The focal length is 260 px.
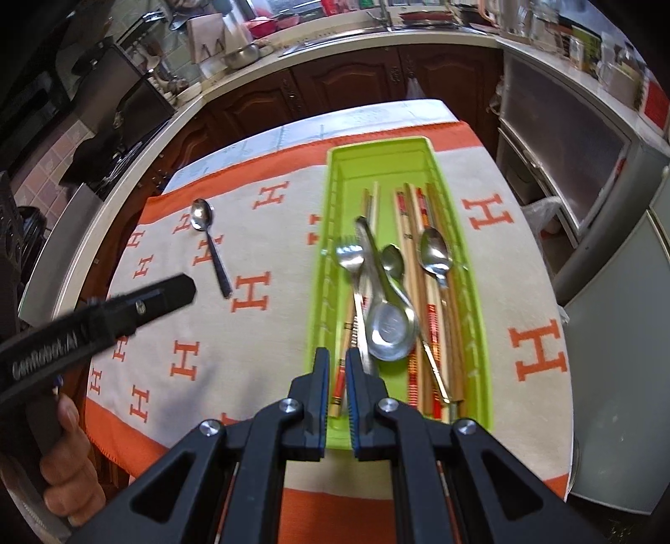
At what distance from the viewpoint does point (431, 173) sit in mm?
233

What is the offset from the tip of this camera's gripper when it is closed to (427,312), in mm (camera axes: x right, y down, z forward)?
(70, -18, 62)

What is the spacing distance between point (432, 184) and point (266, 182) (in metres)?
0.233

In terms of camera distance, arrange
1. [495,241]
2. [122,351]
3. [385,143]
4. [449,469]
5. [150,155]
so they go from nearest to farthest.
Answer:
[449,469] → [495,241] → [385,143] → [122,351] → [150,155]

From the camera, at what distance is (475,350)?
14.6 centimetres

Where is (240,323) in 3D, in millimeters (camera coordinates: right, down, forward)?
(-94, 35, 241)

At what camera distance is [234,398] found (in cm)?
20.5

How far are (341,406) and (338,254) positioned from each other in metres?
0.125

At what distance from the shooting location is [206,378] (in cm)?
22.2

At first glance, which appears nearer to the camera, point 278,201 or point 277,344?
point 277,344

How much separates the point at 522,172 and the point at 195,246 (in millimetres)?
993

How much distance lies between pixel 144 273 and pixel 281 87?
74.4 cm

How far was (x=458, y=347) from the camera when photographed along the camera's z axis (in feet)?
0.557

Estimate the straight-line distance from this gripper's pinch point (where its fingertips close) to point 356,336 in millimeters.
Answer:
70

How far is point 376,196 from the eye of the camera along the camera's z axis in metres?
0.265

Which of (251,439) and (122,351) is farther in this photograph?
(122,351)

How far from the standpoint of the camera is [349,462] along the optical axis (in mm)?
158

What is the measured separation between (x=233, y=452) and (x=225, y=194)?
39.1 centimetres

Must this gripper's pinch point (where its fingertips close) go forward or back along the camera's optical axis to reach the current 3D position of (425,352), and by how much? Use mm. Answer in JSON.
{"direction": "forward", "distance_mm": 43}

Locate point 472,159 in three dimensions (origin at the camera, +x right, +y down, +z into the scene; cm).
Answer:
(17.2, -16.2, 25.8)

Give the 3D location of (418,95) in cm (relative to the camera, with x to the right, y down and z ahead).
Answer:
(27.7, -64.7, 64.4)

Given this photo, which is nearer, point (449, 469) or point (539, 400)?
point (449, 469)

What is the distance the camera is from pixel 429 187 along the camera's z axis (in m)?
0.249

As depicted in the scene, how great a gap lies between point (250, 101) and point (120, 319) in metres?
0.931

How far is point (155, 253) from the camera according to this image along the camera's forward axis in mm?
357

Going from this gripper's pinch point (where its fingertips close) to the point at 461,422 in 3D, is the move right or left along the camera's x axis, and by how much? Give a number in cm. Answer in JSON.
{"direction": "right", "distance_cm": 3.9}

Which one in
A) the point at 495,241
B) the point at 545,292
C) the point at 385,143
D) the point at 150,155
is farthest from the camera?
the point at 150,155
